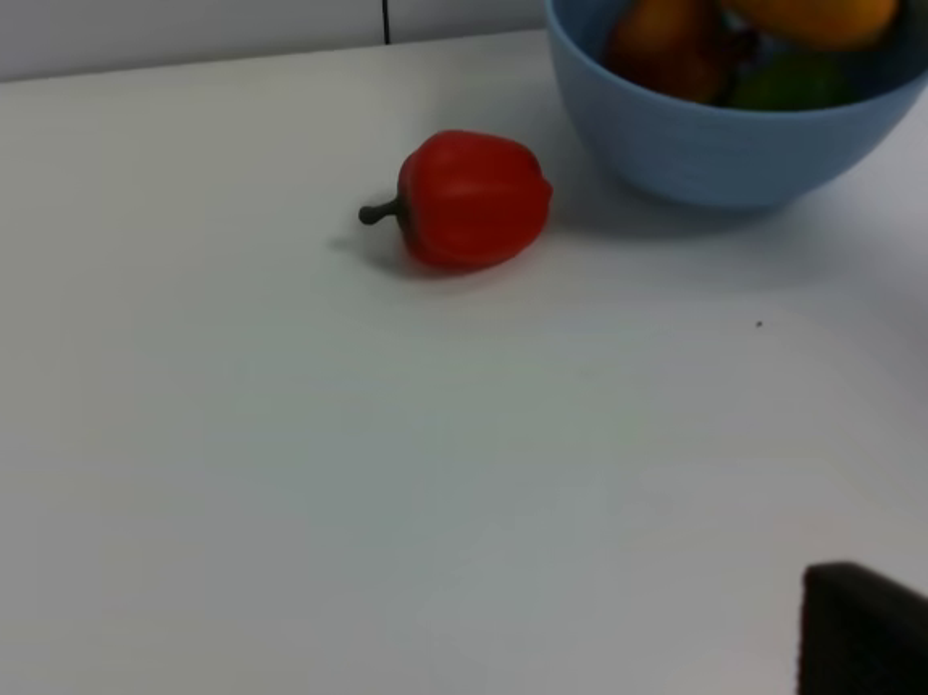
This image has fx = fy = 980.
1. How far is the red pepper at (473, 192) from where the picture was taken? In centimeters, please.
About 47.4 centimeters from the camera.
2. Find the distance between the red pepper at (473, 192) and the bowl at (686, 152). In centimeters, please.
Around 10.0 centimeters, point to point.
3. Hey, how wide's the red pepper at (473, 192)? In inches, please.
Roughly 2.8 inches.
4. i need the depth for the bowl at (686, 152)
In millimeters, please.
It's 452 millimeters away.
